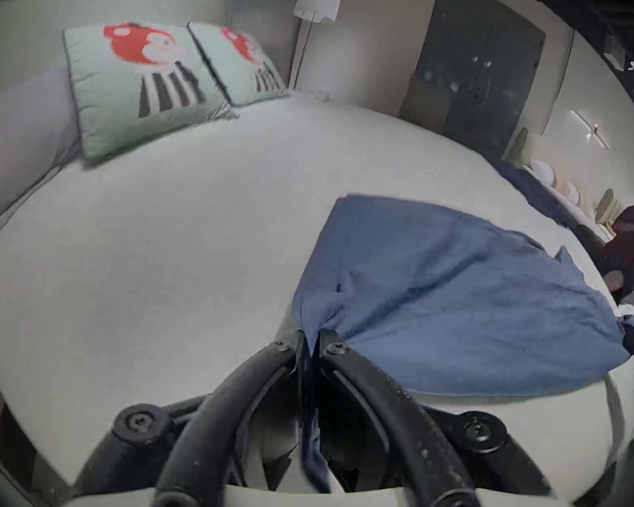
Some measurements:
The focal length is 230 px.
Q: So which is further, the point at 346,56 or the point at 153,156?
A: the point at 346,56
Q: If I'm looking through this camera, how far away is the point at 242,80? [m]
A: 0.625 m
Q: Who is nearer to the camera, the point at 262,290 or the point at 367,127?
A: the point at 262,290
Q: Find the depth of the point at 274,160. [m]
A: 0.377 m
